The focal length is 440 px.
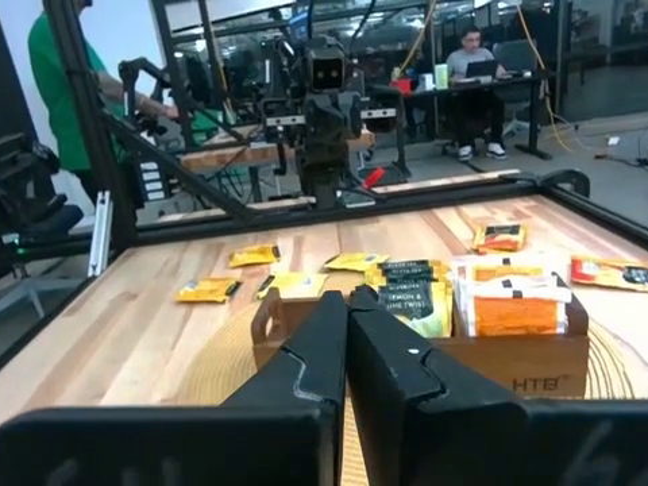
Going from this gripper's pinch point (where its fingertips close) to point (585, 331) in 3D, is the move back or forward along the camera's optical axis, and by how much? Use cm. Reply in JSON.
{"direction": "forward", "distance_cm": 19.2}

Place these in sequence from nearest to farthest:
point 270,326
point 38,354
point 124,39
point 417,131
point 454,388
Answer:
point 454,388 → point 270,326 → point 38,354 → point 124,39 → point 417,131

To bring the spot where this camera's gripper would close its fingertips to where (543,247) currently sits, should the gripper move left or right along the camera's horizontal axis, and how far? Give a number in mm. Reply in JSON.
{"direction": "right", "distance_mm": 270}

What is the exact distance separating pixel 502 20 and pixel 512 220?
440.6cm

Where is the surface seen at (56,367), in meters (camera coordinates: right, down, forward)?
(-0.275, 0.128, 0.440)

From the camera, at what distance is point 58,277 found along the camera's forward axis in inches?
108.35

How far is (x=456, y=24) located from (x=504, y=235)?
4404mm

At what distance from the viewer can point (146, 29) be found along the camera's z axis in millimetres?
2283

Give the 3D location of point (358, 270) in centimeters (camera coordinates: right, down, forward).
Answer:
(4.3, 3.5, 55.5)

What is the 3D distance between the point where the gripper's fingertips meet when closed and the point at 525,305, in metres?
0.233

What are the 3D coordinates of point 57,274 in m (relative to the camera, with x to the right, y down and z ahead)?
(-1.759, 0.209, 2.826)

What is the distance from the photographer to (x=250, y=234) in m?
0.764

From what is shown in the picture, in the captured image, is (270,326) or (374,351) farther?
(270,326)

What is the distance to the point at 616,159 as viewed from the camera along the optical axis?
379.7 cm

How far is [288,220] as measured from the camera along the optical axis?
76.4cm

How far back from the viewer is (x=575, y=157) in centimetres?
396.8

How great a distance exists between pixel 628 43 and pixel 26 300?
5.512 meters

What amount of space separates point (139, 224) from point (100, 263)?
155 mm

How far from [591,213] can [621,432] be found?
0.689m

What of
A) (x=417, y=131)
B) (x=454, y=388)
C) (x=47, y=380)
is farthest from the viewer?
(x=417, y=131)

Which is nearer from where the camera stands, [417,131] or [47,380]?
[47,380]

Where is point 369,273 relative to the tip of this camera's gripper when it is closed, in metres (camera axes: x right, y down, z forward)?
(0.033, 0.009, 0.283)

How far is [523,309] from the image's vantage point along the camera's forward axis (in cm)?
30.2

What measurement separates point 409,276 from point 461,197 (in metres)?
0.438

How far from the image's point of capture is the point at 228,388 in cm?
37.9

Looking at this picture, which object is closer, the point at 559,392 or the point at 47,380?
the point at 559,392

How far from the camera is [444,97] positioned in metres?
4.215
